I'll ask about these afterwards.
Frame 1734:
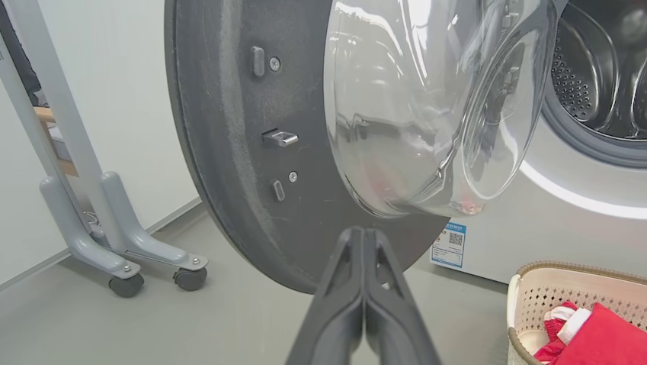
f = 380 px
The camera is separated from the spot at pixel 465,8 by 25.2 cm.
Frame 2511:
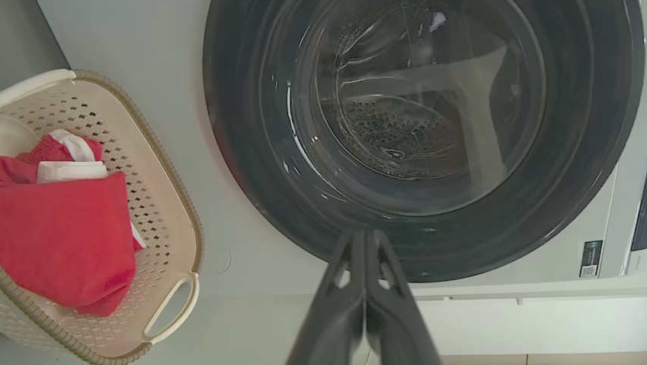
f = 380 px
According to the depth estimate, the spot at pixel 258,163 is 40.1 cm from the camera.
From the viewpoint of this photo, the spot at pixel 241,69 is 35.0 cm away.
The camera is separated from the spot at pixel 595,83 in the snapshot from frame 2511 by 28.9 cm.
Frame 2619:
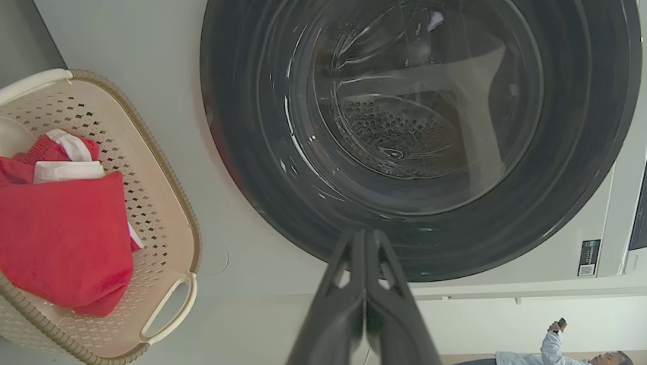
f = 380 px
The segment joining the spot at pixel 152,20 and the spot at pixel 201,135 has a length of 11.2 cm.
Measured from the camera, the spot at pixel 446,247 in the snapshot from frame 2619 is 39.8 cm away.
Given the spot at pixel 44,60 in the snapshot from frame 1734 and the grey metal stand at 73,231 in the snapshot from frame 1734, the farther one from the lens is the grey metal stand at 73,231 in the snapshot from frame 1734.
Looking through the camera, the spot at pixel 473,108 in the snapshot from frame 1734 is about 27.8 cm away.
